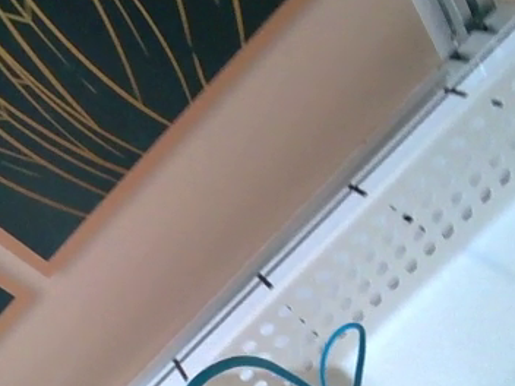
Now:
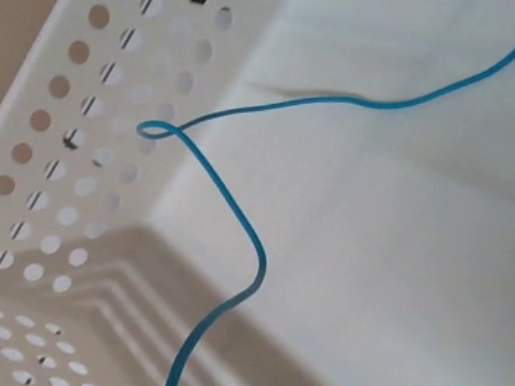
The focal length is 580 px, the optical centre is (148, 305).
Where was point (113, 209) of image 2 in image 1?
[322, 353]
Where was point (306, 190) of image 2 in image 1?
[478, 382]
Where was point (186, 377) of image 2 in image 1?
out of view
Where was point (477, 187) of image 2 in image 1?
out of view
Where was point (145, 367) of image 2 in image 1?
out of view
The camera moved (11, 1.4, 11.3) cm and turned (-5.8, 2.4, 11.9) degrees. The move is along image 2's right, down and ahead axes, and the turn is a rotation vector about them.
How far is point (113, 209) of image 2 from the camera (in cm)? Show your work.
In image 1: (322, 353)
Lens distortion: small
With the camera's turn undone = (322, 353) rotated by (5.8, -2.4, -11.9) degrees = (296, 260)
Disparity in x = 296 − 113 = 183 px
Pixels from centre = 296 − 148 = 148 px
Depth = (focal length × move right − pixels from centre × move ahead) / disparity = (580 × 11 − 148 × 11.3) / 183 = (6380 − 1672.4) / 183 = 4707.6 / 183 = 25.7 cm
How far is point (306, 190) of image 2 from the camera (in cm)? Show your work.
In image 1: (478, 382)
Lens distortion: small
With the camera's turn undone = (478, 382) rotated by (5.8, -2.4, -11.9) degrees = (448, 257)
Disparity in x = 448 − 306 = 142 px
Pixels from centre = 448 − 148 = 300 px
Depth = (focal length × move right − pixels from centre × move ahead) / disparity = (580 × 11 − 300 × 11.3) / 142 = (6380 − 3390) / 142 = 2990 / 142 = 21.1 cm
